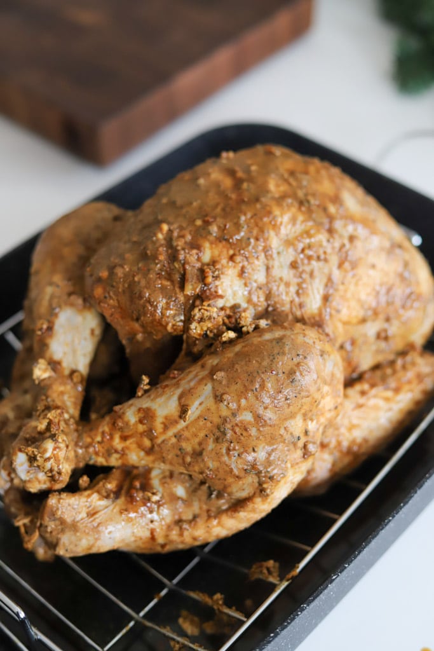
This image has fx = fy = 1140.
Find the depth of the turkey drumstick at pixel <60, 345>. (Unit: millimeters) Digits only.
678
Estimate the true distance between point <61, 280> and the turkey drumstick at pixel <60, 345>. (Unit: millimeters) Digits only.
45
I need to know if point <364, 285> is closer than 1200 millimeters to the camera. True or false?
True
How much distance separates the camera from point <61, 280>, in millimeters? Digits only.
699
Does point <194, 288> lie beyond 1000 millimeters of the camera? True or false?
False
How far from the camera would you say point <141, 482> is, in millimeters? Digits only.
647
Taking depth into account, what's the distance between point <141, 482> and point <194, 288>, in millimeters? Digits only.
114
